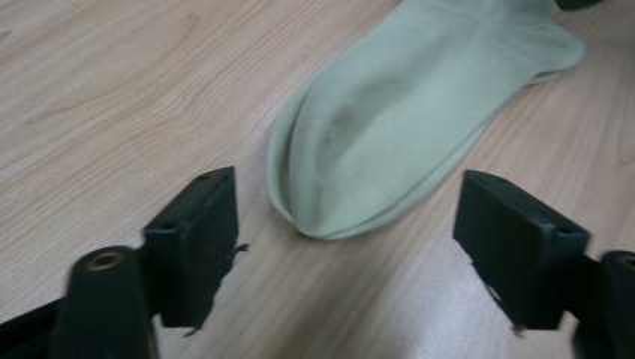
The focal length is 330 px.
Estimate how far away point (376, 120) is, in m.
0.15
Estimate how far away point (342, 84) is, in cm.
13.3
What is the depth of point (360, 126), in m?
0.14
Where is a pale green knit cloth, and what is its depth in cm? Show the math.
Position in the image: (379, 124)
Edges: (357, 42), (460, 159)
Size in pixels = √((460 - 357)² + (159 - 42)²) = 156 px
Real size ≈ 7.4 cm
Distance = focal length · real size / size in pixels = 330 · 7.4 / 156 = 15.7 cm
